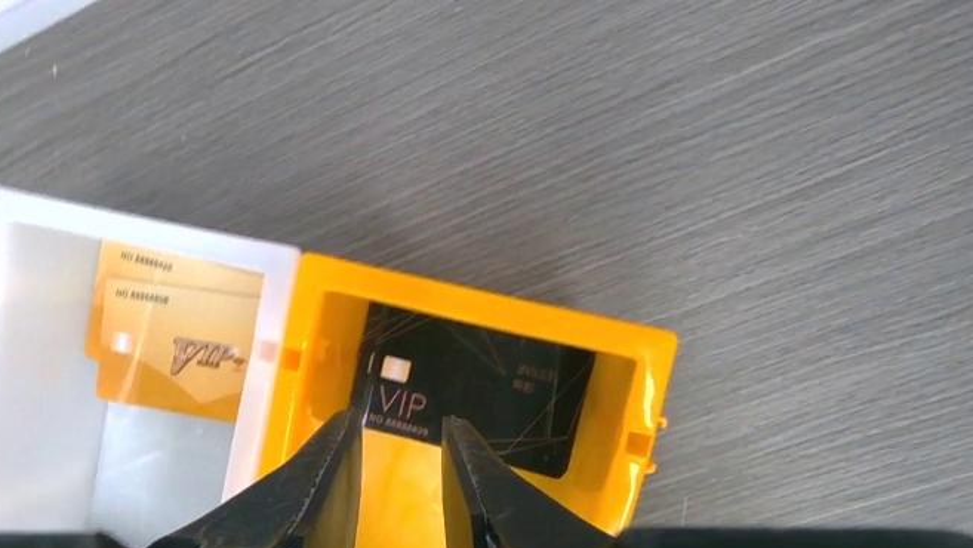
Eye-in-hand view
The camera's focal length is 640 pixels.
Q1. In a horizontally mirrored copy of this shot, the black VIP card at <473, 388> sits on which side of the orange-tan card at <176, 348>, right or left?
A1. Left.

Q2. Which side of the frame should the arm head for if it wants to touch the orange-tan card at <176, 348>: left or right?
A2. Left.

